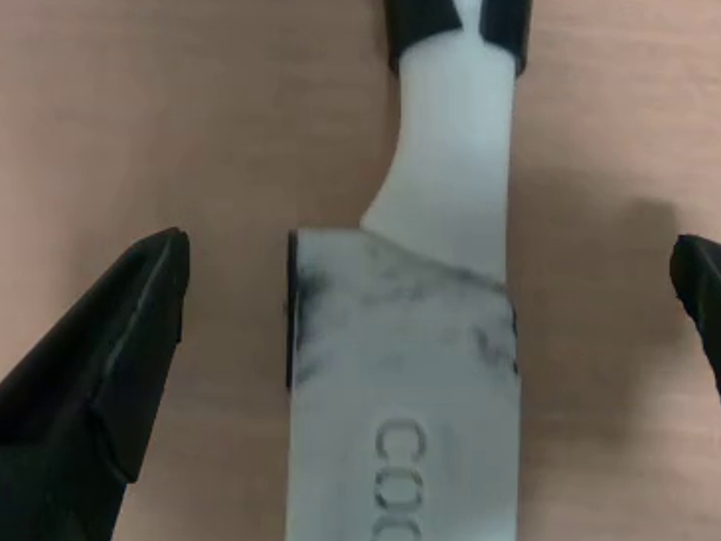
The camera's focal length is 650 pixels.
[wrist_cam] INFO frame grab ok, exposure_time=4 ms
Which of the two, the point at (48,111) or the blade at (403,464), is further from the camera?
the point at (48,111)
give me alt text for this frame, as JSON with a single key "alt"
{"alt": "A white, knife-like utensil with raised lettering and black parts at the top, lying between two dark gripper fingers"}
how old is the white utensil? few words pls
Can't tell from a photo
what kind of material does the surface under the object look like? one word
Wood
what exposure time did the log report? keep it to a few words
4 ms
